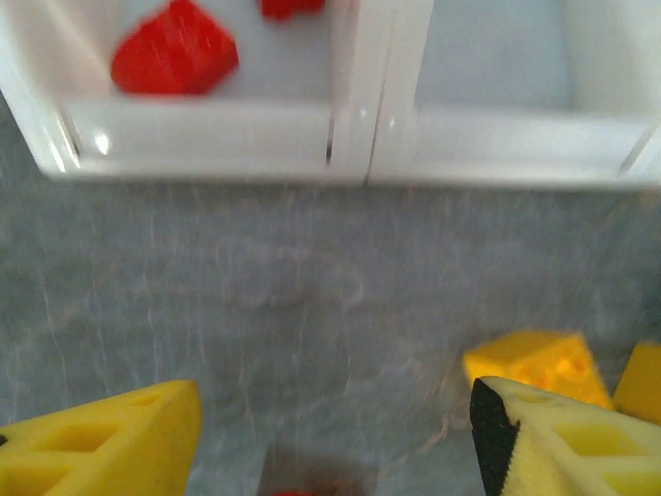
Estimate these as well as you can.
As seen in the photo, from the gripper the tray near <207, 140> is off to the left.
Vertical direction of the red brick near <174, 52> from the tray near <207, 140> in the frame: up
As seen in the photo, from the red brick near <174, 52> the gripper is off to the right.
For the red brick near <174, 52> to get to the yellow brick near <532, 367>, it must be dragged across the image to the right.
